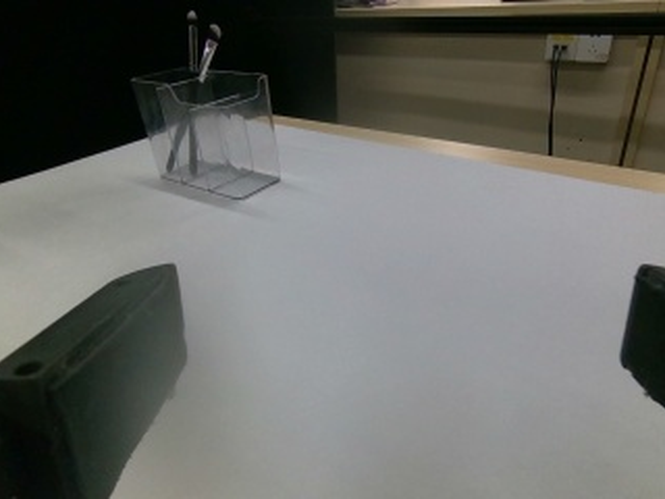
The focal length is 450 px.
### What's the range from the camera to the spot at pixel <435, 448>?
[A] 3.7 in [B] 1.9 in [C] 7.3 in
[C] 7.3 in

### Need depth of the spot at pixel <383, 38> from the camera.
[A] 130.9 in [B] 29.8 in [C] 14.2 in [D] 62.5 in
[D] 62.5 in

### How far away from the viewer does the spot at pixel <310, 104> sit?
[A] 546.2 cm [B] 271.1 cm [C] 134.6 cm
[C] 134.6 cm

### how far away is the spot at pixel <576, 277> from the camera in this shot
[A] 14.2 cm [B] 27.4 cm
[B] 27.4 cm

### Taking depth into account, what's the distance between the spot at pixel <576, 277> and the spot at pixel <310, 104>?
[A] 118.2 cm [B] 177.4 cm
[A] 118.2 cm

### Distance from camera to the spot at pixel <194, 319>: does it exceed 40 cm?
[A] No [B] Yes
[A] No

